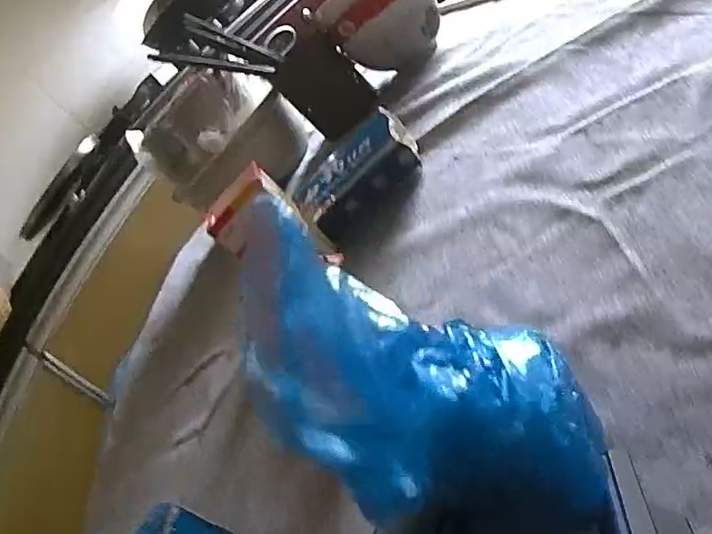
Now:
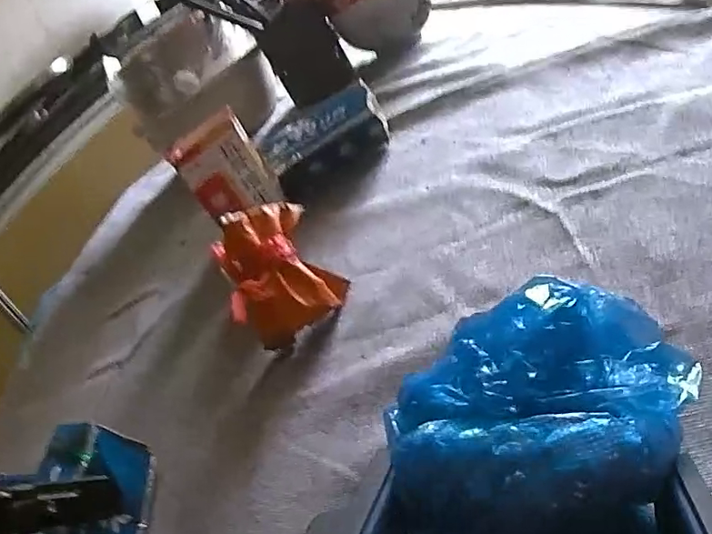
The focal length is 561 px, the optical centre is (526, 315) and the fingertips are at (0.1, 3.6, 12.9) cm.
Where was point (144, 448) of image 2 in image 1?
[224, 531]
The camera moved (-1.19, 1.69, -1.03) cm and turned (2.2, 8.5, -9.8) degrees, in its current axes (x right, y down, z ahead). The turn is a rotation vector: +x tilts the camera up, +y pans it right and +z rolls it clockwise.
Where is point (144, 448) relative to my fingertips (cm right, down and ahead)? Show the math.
Same point in image 1: (224, 531)
Lens distortion: too large to triangulate
Estimated depth ≈ 22.0 cm
Right of the camera ≈ -18.6 cm
Down from the camera ≈ 6.5 cm
From the fingertips = (right, down, depth) − fingertips = (-18.6, 6.5, 22.0) − (0.1, 3.6, 12.9) = (-18.7, 2.9, 9.1) cm
Between the fingers? no
